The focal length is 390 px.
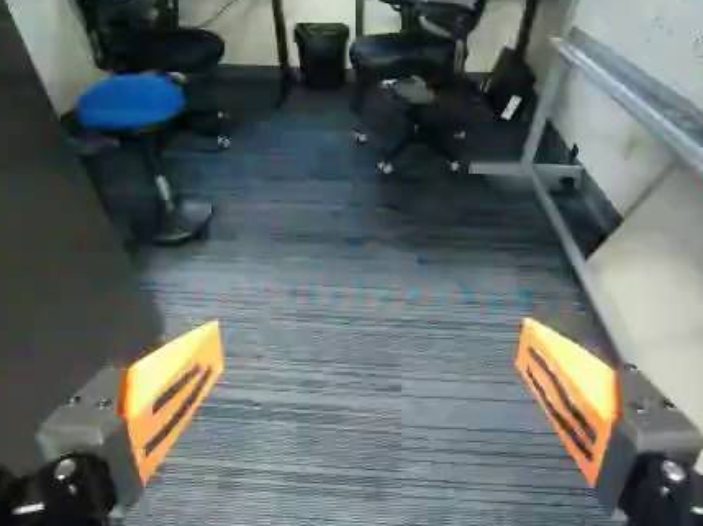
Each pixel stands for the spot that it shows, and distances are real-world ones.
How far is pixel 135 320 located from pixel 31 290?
413 mm

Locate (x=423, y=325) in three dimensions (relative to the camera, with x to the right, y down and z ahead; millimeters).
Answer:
(234, 203, 1284)

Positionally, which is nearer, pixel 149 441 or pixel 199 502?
pixel 149 441

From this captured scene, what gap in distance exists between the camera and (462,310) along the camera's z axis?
1.32 m

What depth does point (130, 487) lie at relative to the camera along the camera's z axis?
0.12m

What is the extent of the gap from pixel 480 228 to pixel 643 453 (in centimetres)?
160.4

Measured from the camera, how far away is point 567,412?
5.34 inches

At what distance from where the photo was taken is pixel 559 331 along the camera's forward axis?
1.26 meters

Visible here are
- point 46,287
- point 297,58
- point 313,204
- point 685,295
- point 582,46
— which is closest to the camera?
point 46,287

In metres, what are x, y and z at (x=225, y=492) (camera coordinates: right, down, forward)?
(-0.293, 0.532, 0.944)

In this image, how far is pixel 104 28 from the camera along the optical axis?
1708 mm

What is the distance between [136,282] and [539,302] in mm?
1269

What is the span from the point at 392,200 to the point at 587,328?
928 millimetres

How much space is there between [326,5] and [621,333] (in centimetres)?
267.5

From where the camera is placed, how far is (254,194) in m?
1.83

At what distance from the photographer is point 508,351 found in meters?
1.21

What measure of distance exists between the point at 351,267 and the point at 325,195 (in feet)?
1.62

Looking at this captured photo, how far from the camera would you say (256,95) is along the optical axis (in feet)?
9.04

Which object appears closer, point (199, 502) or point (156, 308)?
point (199, 502)

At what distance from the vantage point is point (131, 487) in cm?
12.5

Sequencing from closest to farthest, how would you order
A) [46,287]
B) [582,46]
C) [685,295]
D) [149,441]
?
[149,441]
[46,287]
[685,295]
[582,46]

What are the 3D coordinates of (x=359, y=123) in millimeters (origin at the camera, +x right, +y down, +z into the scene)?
(49, -859, 2387)
